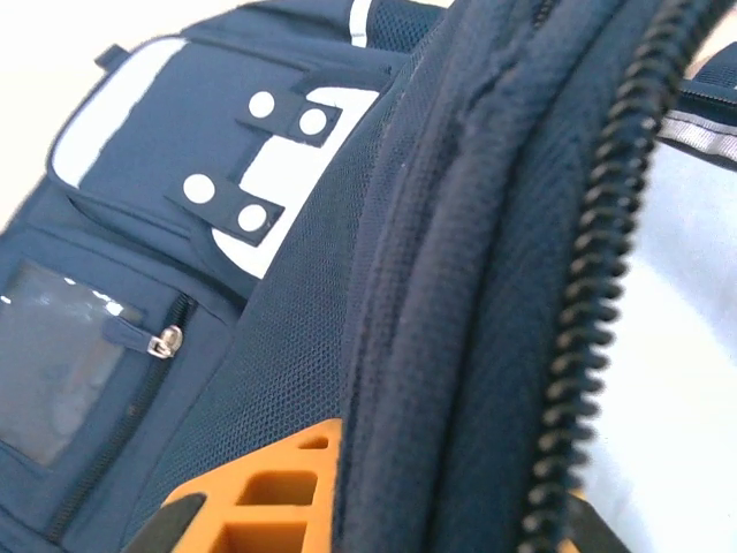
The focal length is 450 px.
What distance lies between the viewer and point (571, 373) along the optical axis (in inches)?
1.86

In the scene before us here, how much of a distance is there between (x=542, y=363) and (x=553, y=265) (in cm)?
1.1

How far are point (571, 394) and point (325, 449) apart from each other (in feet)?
0.140

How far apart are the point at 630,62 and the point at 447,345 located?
37 millimetres

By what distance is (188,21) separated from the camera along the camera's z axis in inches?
14.98

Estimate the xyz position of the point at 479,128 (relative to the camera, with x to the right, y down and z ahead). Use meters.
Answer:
(0.014, -0.018, 0.053)

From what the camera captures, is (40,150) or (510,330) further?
(40,150)

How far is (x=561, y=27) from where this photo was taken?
0.171 ft

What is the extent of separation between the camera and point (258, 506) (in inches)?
2.36

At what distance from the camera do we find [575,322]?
0.048 m

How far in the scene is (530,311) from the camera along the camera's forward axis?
0.049 m

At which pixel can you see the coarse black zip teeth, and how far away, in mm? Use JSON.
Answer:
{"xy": [587, 288], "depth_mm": 47}

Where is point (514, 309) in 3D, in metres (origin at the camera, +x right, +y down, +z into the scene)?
(0.017, 0.004, 0.050)

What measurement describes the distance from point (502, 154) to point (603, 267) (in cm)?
1.7

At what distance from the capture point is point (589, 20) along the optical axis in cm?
5.1

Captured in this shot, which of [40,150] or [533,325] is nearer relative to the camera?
[533,325]

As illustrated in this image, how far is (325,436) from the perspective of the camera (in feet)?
0.261
